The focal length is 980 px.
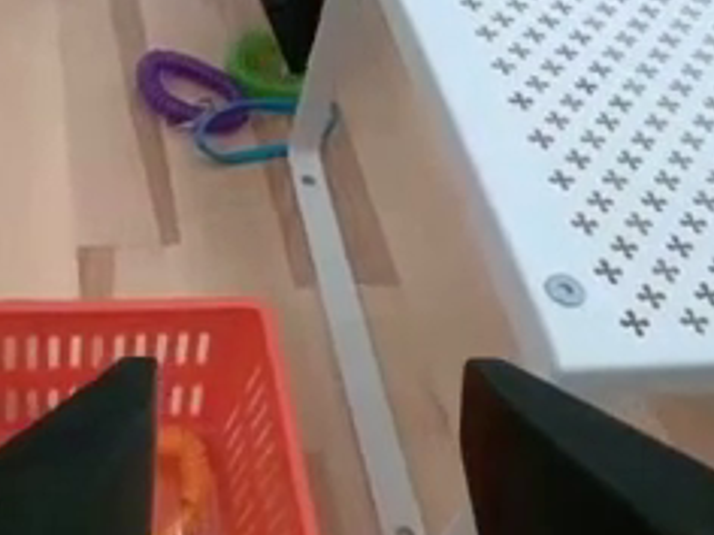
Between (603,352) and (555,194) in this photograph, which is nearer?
(603,352)

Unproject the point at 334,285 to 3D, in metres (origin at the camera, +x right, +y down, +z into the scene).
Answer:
(-0.011, 0.007, 0.411)

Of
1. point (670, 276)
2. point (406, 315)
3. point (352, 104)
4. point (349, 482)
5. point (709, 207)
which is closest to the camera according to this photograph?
point (670, 276)

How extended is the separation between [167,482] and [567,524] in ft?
0.866

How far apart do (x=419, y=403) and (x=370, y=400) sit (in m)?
0.019

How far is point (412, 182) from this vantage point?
0.466m

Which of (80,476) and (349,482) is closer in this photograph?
(80,476)

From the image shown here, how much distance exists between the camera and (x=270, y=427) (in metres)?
0.302

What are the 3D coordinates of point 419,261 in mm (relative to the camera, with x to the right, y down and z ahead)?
(25, -3, 434)

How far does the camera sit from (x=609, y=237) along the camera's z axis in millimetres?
263

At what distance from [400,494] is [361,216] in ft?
0.445

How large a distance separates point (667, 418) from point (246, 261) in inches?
6.99

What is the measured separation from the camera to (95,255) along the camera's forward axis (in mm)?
393

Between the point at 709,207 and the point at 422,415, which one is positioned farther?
the point at 422,415

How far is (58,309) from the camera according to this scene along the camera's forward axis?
303mm

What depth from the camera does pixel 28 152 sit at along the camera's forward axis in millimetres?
420

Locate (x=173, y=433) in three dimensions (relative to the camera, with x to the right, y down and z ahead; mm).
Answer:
(-64, 58, 338)

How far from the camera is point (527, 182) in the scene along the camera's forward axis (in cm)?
27.0

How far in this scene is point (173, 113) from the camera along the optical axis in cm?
45.3

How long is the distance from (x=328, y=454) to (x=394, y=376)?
46 millimetres

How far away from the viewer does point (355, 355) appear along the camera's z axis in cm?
39.1

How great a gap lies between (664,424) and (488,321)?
3.03 inches

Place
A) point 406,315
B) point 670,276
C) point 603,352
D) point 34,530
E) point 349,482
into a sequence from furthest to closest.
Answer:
point 406,315 → point 349,482 → point 670,276 → point 603,352 → point 34,530
